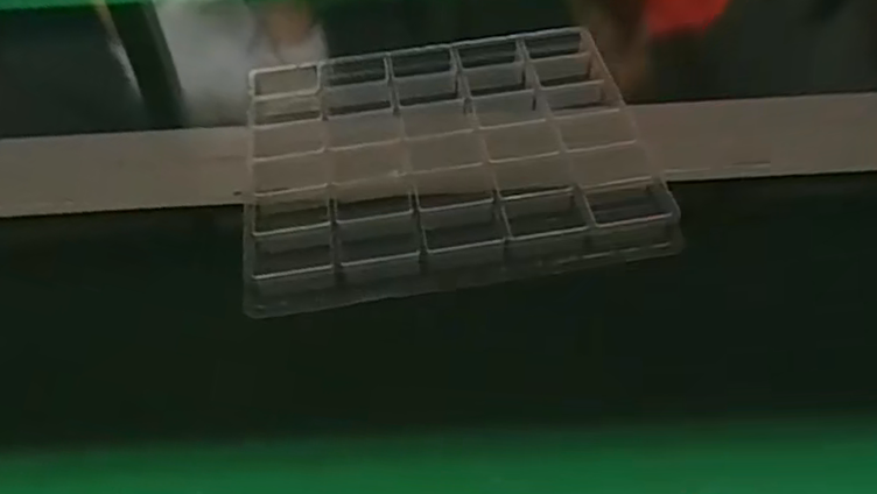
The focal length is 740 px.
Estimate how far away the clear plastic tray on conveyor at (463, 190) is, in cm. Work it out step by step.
Edge pixels: (243, 271), (679, 207)
Physical size ≈ 33.9 cm
Size in the image = √((679 − 243)² + (271 − 207)²) = 441 px
Distance from the camera = focal length × physical size ÷ size in the image = 740 × 33.9 ÷ 441 = 56.9 cm
